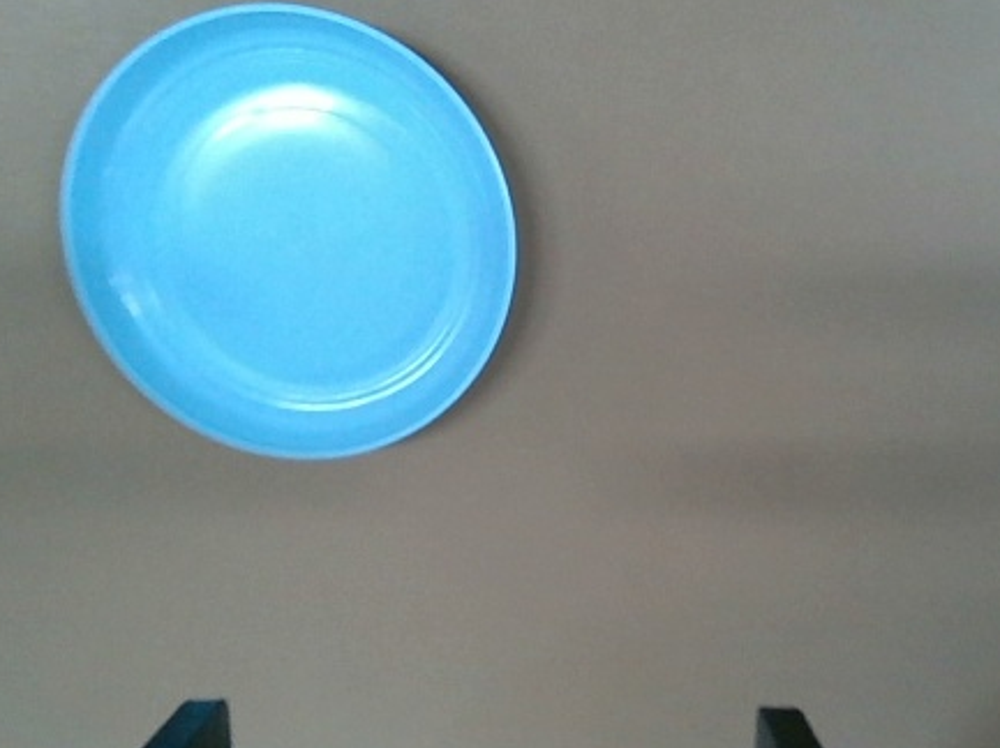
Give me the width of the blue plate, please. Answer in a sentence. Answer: My estimate is 20 cm.
